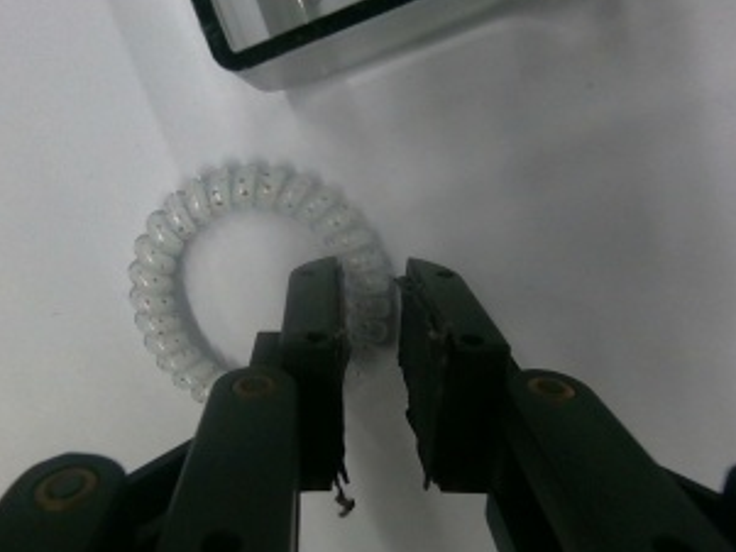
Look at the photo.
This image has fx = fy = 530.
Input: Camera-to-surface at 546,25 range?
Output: 106 mm.
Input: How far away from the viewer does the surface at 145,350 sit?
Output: 114 mm.
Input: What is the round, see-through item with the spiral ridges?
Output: A coiled hair tie
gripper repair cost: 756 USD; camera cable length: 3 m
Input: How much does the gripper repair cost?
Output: 756 USD
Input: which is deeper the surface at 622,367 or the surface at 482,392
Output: The surface at 622,367.
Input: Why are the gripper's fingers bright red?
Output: They aren't red; they're black.
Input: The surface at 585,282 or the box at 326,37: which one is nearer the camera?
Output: The box at 326,37.
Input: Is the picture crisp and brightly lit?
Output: No, it looks dim, grainy and a bit soft.
